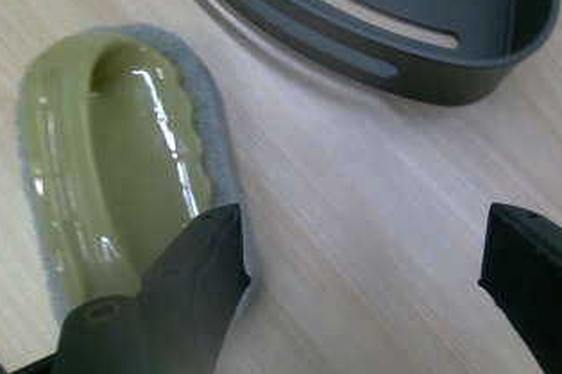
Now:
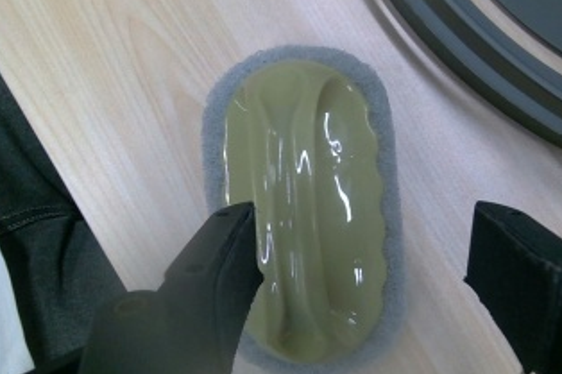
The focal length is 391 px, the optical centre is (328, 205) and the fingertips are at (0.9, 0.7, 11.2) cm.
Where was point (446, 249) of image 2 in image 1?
[297, 208]
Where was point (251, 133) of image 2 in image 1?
[34, 110]
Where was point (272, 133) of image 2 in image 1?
[43, 100]
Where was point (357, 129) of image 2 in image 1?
[168, 94]
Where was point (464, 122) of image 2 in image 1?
[292, 82]
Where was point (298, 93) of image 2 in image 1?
[73, 55]
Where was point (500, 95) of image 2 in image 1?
[310, 46]
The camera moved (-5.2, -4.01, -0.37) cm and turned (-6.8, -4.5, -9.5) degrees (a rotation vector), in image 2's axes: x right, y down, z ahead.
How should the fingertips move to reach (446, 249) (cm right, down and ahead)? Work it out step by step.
Match in image 1: (297, 208)
Lens distortion: small
Without the rotation = (297, 208) rotated by (6.8, 4.5, 9.5) degrees = (331, 159)
Parallax in x = 331 − 446 = -115 px
Pixels from centre = 331 − 328 = 3 px
Depth = (focal length × move right − pixels from centre × move ahead) ÷ parallax = (391 × (-5.2) − 3 × (-0.37)) ÷ (-115) = (-2033.2 − (-1.11)) ÷ (-115) = -2032.09 ÷ (-115) = 17.7 cm
Right of the camera = (x − centre x) × depth ÷ focal length = (446 − 328) × 17.7 ÷ 391 = 5.3 cm
Down from the camera = (y − centre y) × depth ÷ focal length = (249 − 205) × 17.7 ÷ 391 = 2.0 cm
From the fingertips = (right, down, depth) − fingertips = (5.3, 2.0, 17.7) − (0.9, 0.7, 11.2) = (4.4, 1.3, 6.5) cm
Would the fingertips close on that exact spot? no
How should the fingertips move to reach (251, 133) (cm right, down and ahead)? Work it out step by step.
Match in image 1: (34, 110)
Lens distortion: small
Without the rotation = (34, 110) rotated by (6.8, 4.5, 9.5) degrees = (91, 21)
Parallax in x = 91 − 251 = -160 px
Pixels from centre = 91 − 328 = -237 px
Depth = (focal length × move right − pixels from centre × move ahead) ÷ parallax = (391 × (-5.2) − (-237) × (-0.37)) ÷ (-160) = (-2033.2 − 87.69) ÷ (-160) = -2120.89 ÷ (-160) = 13.3 cm
Right of the camera = (x − centre x) × depth ÷ focal length = (251 − 328) × 13.3 ÷ 391 = -2.6 cm
Down from the camera = (y − centre y) × depth ÷ focal length = (133 − 205) × 13.3 ÷ 391 = -2.4 cm
From the fingertips = (right, down, depth) − fingertips = (-2.6, -2.4, 13.3) − (0.9, 0.7, 11.2) = (-3.5, -3.1, 2.1) cm
Would the fingertips close on that exact spot? no
